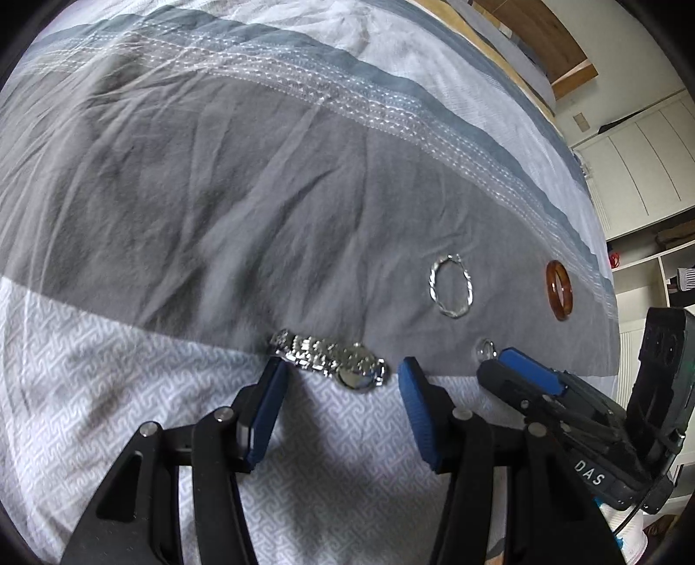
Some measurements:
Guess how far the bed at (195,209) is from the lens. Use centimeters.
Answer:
10.0 centimetres
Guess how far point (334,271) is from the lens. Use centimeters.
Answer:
12.6 centimetres
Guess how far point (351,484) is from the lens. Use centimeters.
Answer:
10.5 centimetres
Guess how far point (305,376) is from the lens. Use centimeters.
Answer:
11.0 centimetres
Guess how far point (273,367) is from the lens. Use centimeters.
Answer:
10.0 centimetres
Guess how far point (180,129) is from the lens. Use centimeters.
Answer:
9.9 centimetres
